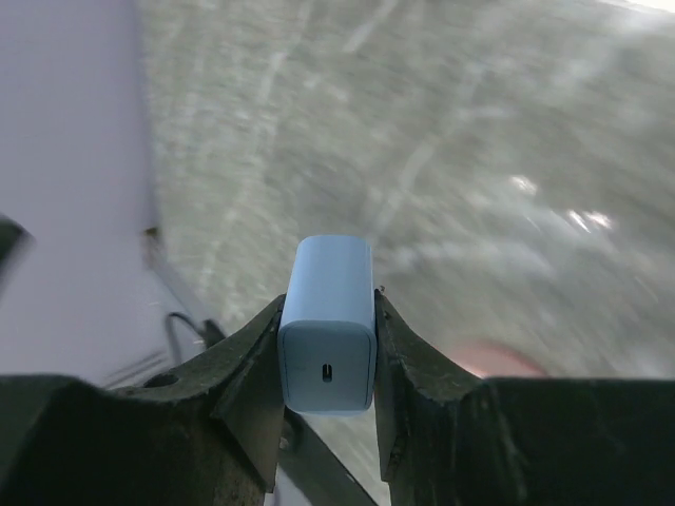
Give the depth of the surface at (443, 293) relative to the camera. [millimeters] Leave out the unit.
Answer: 250
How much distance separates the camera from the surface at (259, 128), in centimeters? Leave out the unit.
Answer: 33.4
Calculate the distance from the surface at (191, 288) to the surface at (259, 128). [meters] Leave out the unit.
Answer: 0.320
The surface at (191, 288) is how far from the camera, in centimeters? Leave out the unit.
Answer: 57.5
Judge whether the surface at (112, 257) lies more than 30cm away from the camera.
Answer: yes
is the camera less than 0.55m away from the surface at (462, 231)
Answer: yes
